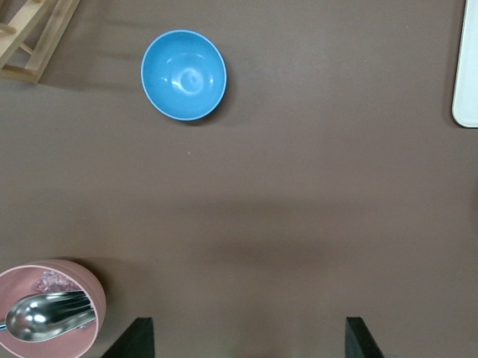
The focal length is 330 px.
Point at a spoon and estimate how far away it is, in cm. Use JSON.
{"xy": [46, 315], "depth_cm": 59.4}
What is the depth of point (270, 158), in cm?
58.6
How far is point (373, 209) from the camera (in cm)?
60.7
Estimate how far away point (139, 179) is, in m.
0.597
